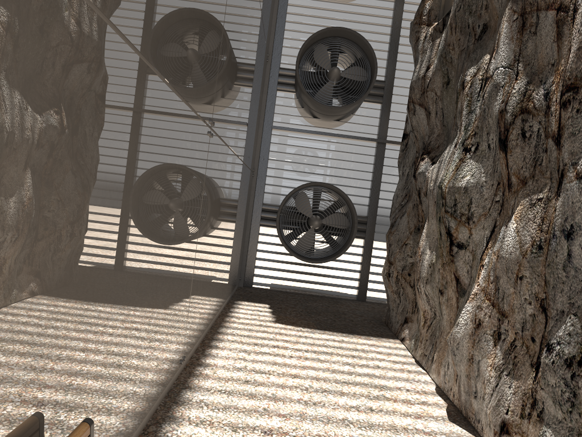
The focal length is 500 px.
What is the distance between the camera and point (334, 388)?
5.34m

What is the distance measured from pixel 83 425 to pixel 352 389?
3708 mm

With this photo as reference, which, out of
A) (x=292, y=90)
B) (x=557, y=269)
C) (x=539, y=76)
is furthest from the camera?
(x=292, y=90)

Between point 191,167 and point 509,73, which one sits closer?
point 191,167

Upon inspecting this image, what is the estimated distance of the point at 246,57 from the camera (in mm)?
7266

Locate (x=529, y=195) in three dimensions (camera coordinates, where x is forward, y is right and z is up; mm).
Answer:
(4292, 2035, 196)

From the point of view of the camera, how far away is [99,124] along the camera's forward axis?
7.31 feet

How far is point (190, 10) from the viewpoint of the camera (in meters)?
3.61

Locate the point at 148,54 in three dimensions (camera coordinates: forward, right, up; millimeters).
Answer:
(2784, -787, 903)

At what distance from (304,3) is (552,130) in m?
8.58

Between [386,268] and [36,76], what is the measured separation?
7.44m

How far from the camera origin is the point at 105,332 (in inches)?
104

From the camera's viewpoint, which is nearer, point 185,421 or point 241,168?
point 185,421

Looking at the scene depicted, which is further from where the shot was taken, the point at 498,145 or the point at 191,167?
the point at 498,145

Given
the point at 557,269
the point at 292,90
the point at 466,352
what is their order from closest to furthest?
the point at 557,269
the point at 466,352
the point at 292,90

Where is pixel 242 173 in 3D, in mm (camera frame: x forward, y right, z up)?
(8793, -838, 778)

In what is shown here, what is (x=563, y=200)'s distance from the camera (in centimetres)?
364

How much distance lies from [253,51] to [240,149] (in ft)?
5.31

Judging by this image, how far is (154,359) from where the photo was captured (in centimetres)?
384

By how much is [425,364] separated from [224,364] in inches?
103

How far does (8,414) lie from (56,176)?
85cm

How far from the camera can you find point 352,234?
33.0ft

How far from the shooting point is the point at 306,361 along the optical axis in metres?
6.19
